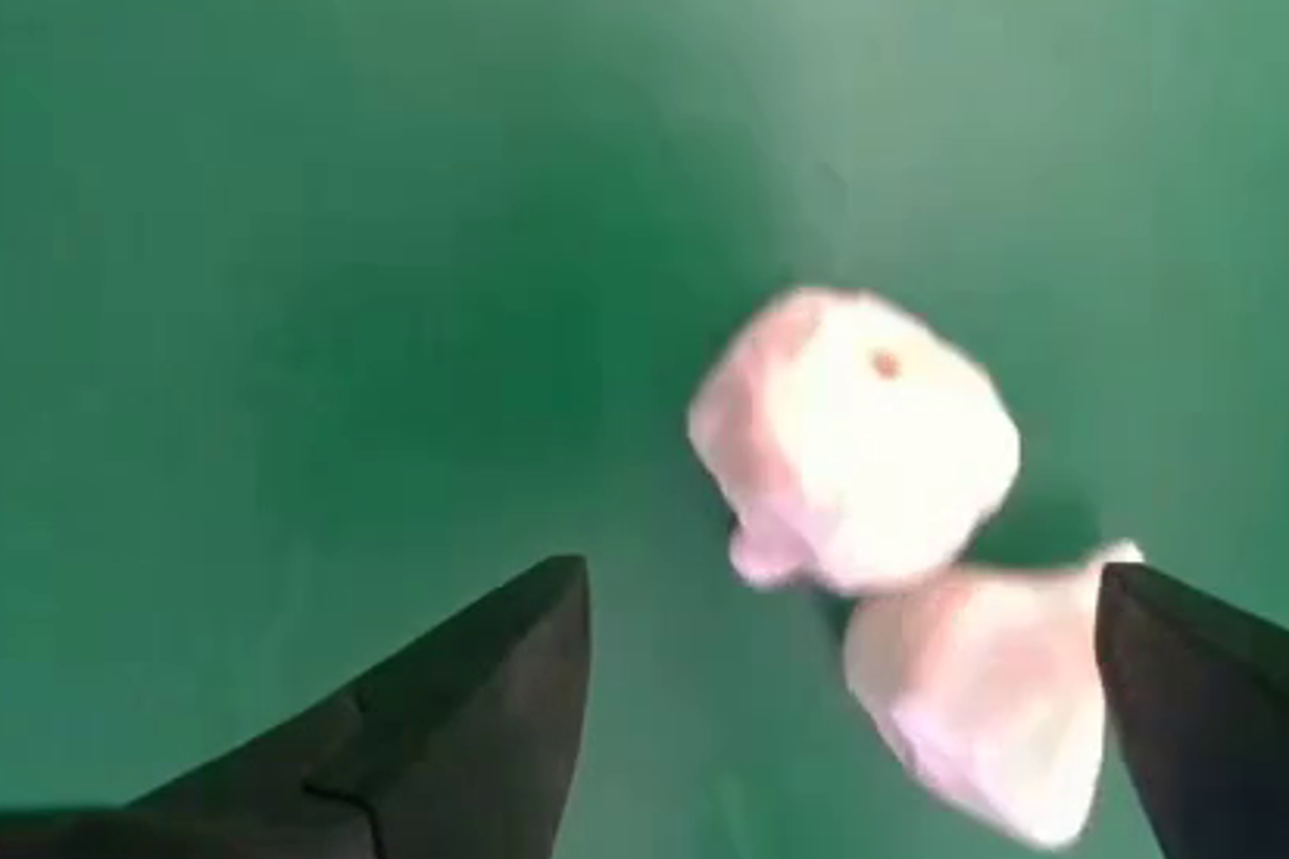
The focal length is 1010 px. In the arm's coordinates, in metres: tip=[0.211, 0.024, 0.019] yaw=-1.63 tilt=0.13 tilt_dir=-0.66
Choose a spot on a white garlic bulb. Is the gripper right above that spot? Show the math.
White garlic bulb: at (853, 429)
Where the gripper would land: (846, 589)
Error right in the image: about 0.000 m
Error up in the image: about 0.019 m
Image right, in the arm's axes = (cos(yaw), sin(yaw)) = (cos(-1.63), sin(-1.63)) = (-0.059, -0.998)
Image up, in the arm's axes = (-sin(yaw), cos(yaw)) = (0.998, -0.059)
Move = error right * image right + error up * image up = 0.000 * (-0.059, -0.998) + 0.019 * (0.998, -0.059) = (0.019, -0.001) m
Target = tip + move = (0.211, 0.024) + (0.019, -0.001) = (0.230, 0.023) m
Length of the move = sqrt(0.019^2 + (-0.001)^2) = 0.019 m
Lined up (within 0.02 m)? 0.019 < 0.02, so yes
